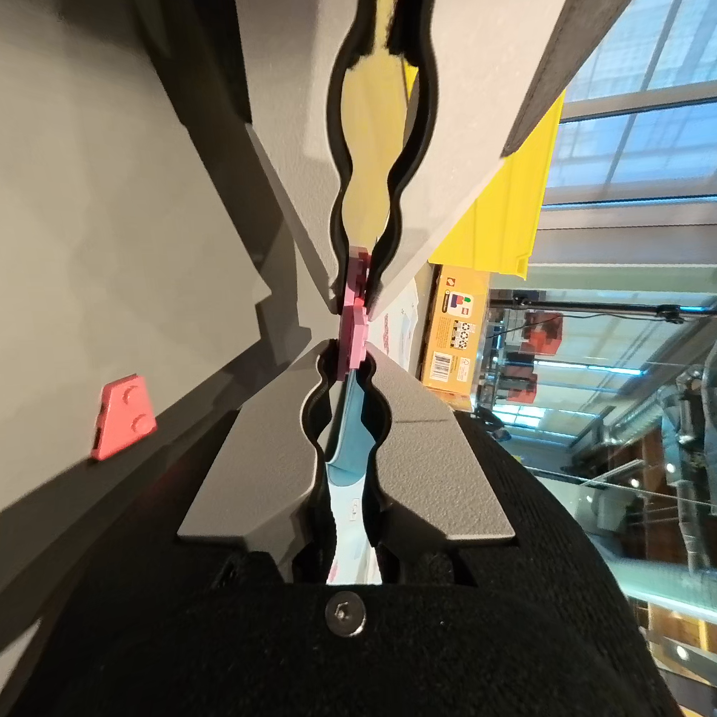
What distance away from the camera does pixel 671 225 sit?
3000mm

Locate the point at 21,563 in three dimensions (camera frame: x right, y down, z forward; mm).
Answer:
(-71, 43, 67)

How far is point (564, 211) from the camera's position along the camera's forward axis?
3143 millimetres

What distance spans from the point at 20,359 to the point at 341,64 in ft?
0.301

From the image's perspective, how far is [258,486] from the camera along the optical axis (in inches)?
2.84

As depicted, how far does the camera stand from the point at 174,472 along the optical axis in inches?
2.94

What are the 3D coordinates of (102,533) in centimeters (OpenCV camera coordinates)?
(-6.5, 4.5, 8.2)

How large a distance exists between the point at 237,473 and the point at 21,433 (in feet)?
0.141

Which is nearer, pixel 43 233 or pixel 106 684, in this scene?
pixel 106 684

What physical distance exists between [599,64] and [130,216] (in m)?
3.259

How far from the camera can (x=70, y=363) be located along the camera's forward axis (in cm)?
7.4

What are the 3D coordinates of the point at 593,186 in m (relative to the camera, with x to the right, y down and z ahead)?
(1.927, -1.397, 2.977)

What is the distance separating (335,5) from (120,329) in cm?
8.3

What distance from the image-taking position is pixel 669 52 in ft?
7.220

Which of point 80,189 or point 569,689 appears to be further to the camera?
point 80,189

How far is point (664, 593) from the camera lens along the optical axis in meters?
3.607

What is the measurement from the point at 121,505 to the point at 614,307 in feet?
3.306

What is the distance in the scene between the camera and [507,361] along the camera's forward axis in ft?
13.999

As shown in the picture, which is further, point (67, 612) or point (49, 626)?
point (49, 626)

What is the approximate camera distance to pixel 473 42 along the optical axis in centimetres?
7.2

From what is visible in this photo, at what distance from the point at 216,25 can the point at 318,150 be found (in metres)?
0.029
